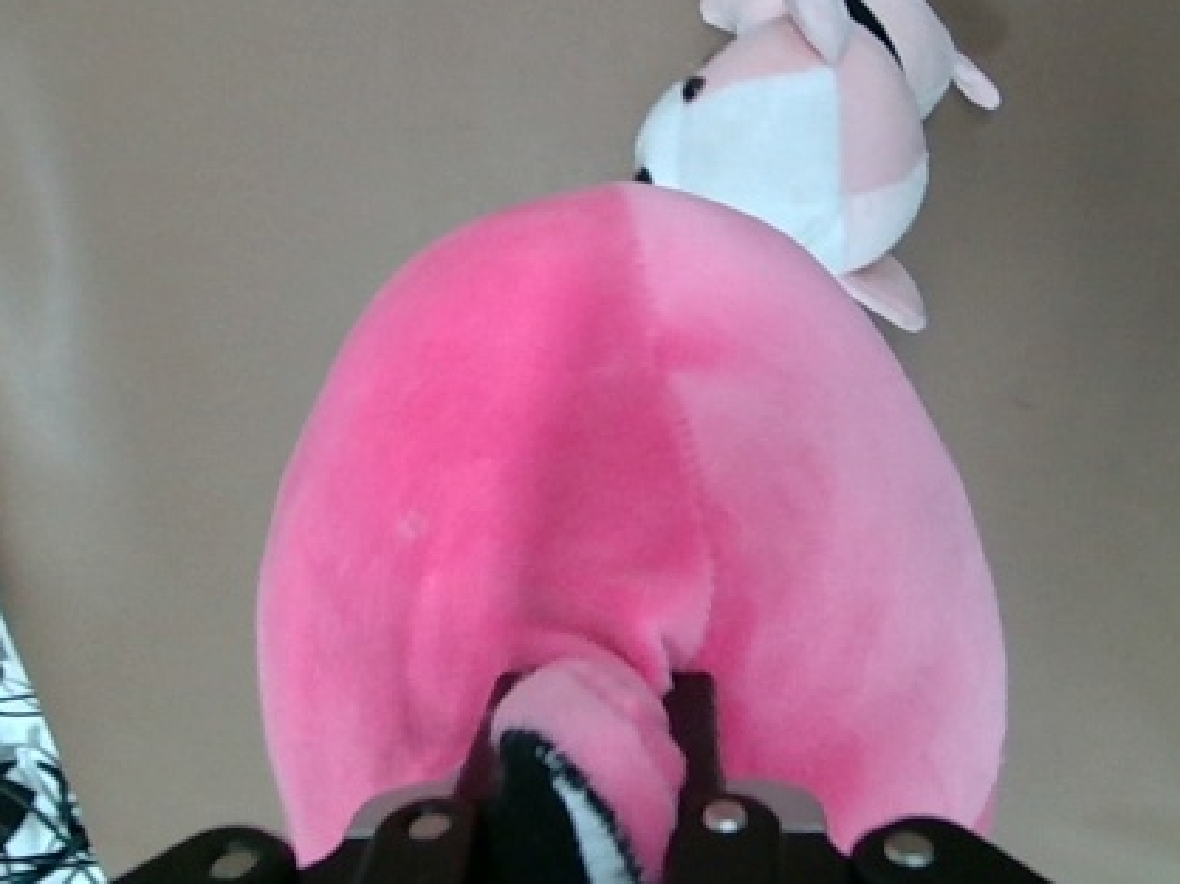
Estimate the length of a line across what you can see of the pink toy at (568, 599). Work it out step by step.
Physical size: about 11.5 cm
Opposite edges: (268, 744), (929, 426)
Size in the image = sqrt((929 - 268)^2 + (744 - 426)^2) = 734 px
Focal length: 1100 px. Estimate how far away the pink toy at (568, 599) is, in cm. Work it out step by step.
Distance = focal length * physical size / size in the image = 1100 * 11.5 / 734 = 17.2 cm
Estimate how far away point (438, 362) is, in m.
0.165
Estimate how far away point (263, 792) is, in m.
0.856
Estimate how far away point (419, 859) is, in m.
0.111
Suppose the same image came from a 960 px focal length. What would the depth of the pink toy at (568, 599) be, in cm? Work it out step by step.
Distance = focal length * physical size / size in the image = 960 * 11.5 / 734 = 15.0 cm
